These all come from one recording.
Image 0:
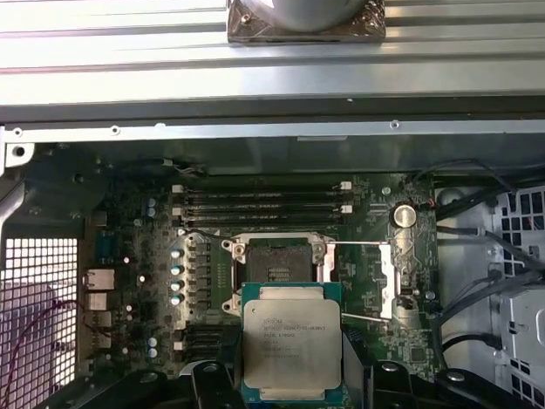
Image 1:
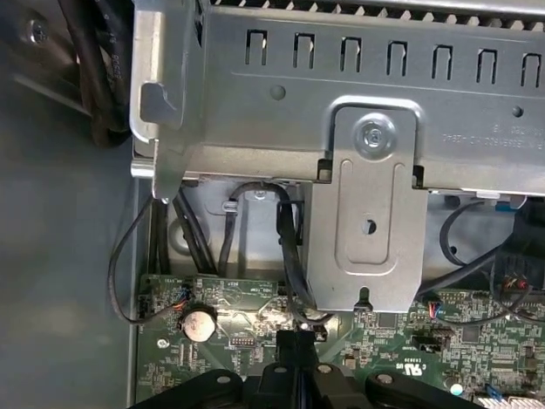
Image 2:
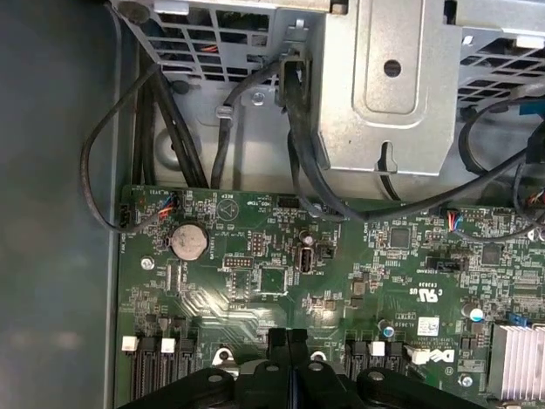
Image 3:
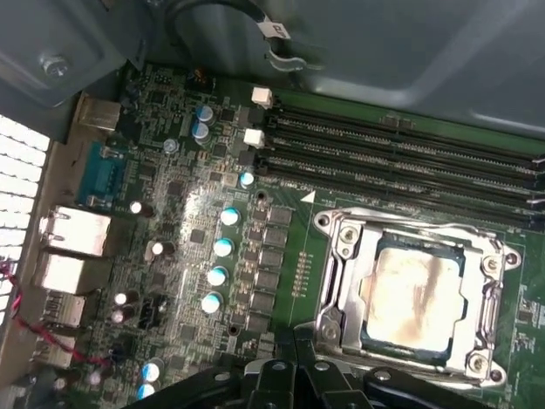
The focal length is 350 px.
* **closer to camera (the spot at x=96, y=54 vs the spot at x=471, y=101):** the spot at x=96, y=54
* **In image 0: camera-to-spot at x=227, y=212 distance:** 31.5 centimeters
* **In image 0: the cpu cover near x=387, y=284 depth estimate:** 26.9 centimeters
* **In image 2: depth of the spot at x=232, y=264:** 20.0 centimeters
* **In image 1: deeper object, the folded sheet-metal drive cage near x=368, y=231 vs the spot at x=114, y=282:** the spot at x=114, y=282
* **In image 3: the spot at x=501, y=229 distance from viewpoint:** 17.1 centimeters
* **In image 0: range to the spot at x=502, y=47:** 34.0 centimeters
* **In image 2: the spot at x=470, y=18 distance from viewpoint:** 12.2 centimeters
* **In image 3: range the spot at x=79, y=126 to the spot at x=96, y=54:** 4.4 centimeters
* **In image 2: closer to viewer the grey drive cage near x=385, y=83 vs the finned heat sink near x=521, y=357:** the grey drive cage
